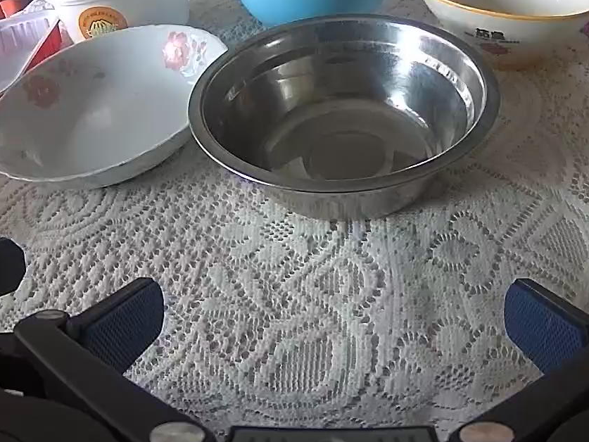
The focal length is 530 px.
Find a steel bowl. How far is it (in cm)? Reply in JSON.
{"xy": [343, 116], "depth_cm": 36.0}
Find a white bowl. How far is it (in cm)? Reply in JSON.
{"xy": [514, 1], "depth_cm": 43.1}
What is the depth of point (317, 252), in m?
0.28
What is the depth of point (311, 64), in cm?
35.7
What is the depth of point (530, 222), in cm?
27.7
